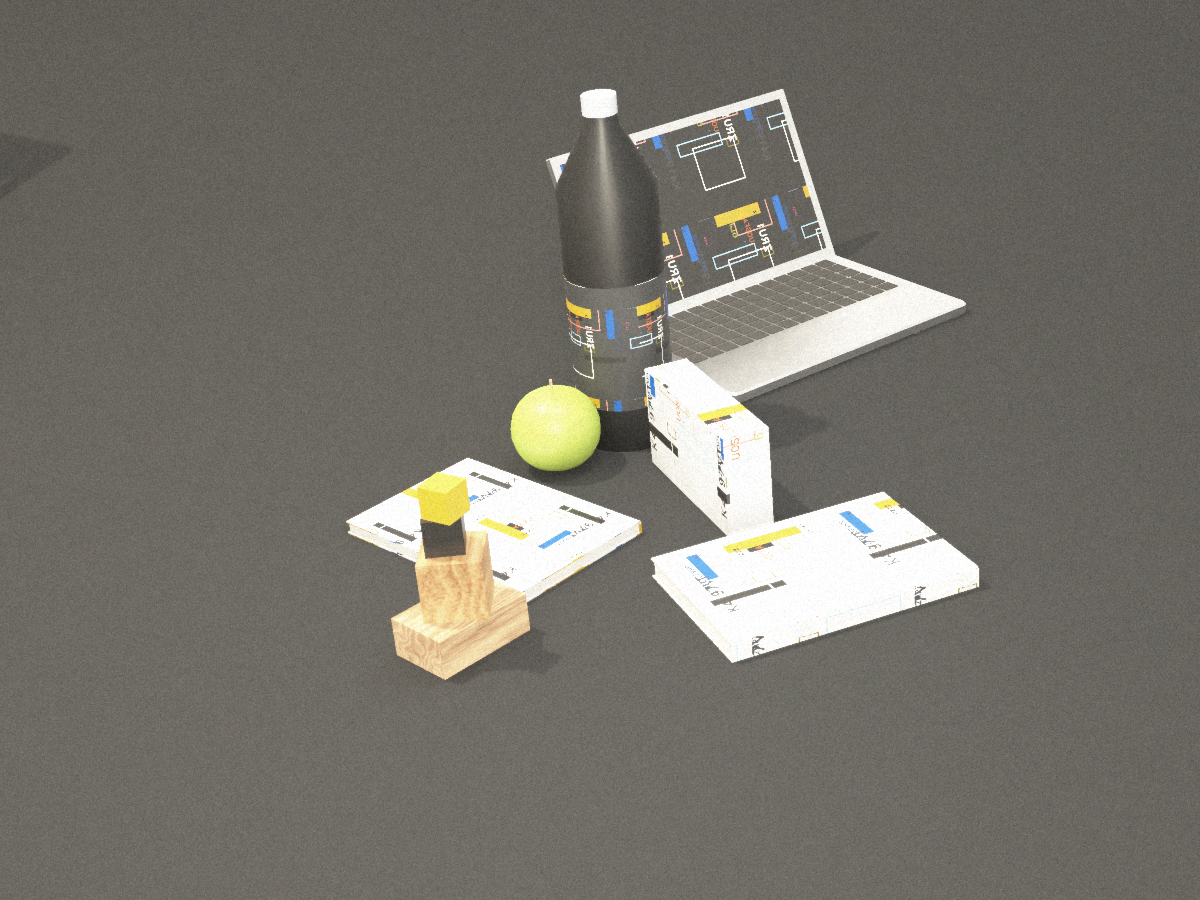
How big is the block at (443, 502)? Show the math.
True span ≈ 3.9 cm
Endpoints: (439, 472), (447, 524)
Apparent span = √((447 - 439)² + (524 - 472)²) = 53 px
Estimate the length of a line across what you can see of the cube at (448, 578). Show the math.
True span ≈ 5.4 cm
Endpoints: (418, 583), (492, 573)
Apparent span = √((492 - 418)² + (583 - 573)²) = 75 px
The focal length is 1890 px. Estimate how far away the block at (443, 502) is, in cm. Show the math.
Depth = focal length × true span / apparent span = 1890 × 3.9 / 53 = 139.1 cm
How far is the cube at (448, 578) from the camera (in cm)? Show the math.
Depth = focal length × true span / apparent span = 1890 × 5.4 / 75 = 136.1 cm
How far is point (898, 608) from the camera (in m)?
1.393
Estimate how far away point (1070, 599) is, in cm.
138.8
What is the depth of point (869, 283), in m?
1.938
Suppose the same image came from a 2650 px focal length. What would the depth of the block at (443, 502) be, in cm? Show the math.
Depth = focal length × true span / apparent span = 2650 × 3.9 / 53 = 195.0 cm
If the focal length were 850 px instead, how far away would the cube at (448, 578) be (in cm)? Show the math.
Depth = focal length × true span / apparent span = 850 × 5.4 / 75 = 61.2 cm
